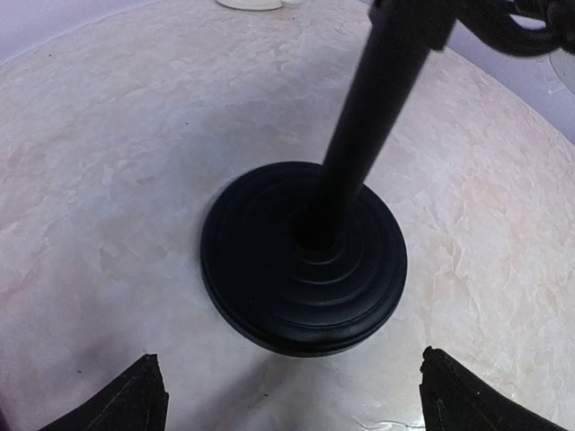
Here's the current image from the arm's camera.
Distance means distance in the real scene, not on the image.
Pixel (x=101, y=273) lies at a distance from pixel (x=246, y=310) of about 81 mm.
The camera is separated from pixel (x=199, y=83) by 249 mm.
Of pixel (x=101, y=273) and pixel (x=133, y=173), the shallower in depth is pixel (x=101, y=273).
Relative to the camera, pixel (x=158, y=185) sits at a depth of 184 mm.
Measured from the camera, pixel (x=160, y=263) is 156 mm away.
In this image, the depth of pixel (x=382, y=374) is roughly 140 mm.
